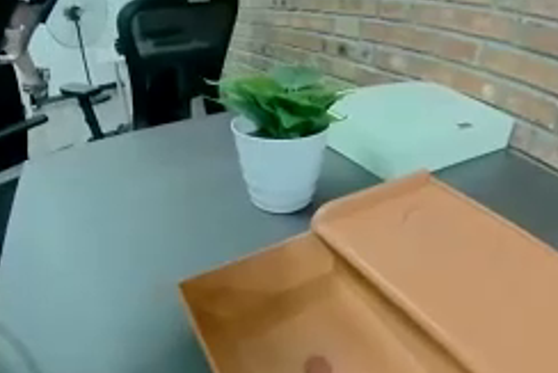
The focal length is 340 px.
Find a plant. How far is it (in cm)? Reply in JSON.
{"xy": [287, 106], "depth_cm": 34.4}
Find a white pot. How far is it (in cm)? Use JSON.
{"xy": [282, 170], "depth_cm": 38.0}
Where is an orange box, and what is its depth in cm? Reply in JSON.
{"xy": [419, 316], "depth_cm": 21.9}
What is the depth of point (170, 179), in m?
0.500
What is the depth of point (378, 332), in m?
0.277
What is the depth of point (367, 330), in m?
0.282
